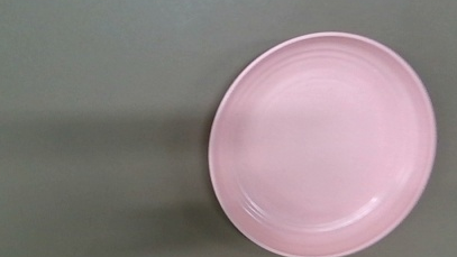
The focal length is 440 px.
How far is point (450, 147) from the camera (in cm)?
41.6
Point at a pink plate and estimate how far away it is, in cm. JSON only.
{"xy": [322, 137], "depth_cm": 38.3}
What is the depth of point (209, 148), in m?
0.345
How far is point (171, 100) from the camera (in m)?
0.353
